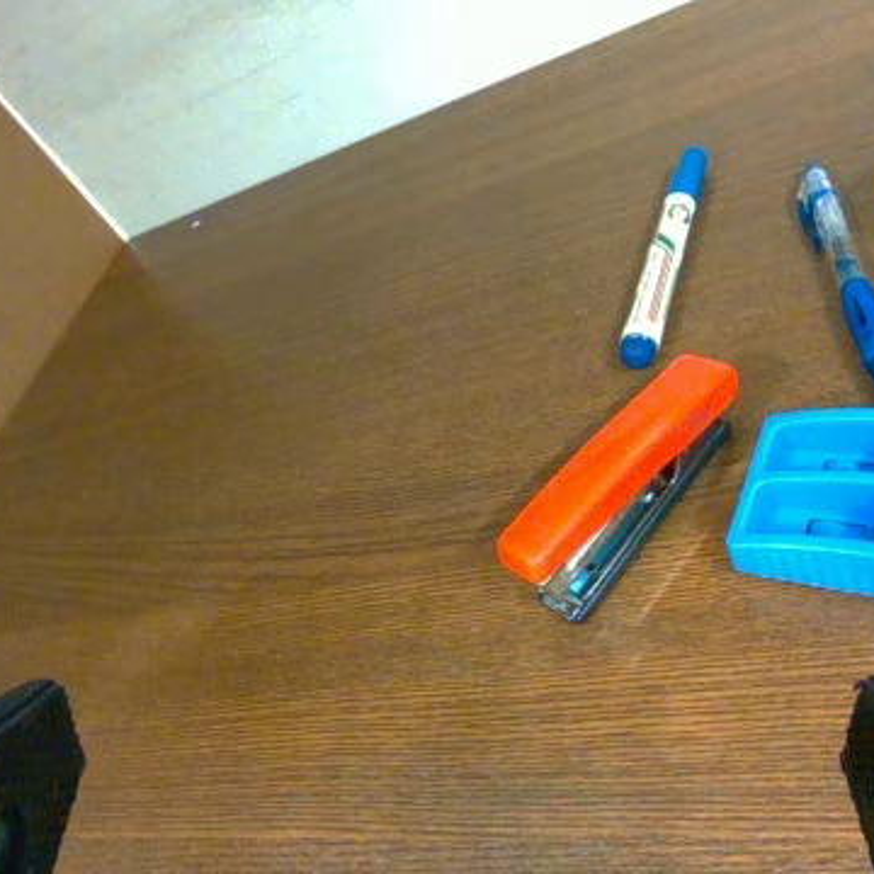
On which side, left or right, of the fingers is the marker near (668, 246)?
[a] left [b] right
[b]
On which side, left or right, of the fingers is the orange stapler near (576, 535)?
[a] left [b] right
[b]
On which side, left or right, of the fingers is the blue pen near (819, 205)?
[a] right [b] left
[a]
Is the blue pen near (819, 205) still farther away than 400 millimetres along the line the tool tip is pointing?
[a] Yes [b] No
[b]
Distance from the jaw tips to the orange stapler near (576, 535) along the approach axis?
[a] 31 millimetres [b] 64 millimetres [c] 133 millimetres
[c]
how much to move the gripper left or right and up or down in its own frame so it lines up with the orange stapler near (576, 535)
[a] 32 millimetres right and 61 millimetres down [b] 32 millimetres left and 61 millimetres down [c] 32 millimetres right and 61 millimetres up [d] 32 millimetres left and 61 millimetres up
[a]
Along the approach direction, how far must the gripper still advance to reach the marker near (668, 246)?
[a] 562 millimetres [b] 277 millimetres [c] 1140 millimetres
[b]
